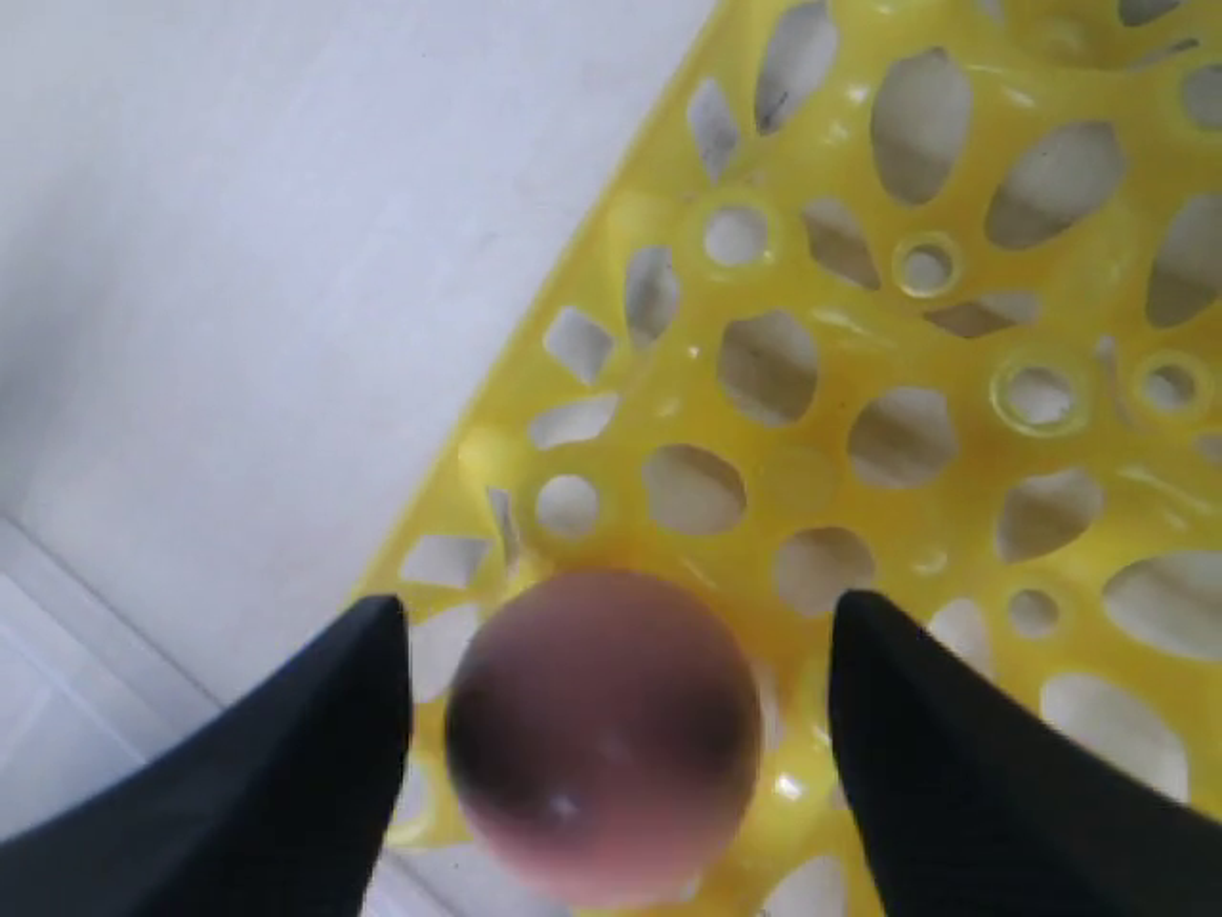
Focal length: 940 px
the brown egg aperture needed: 3.9 centimetres
the yellow tray z distance from camera: 14.0 centimetres
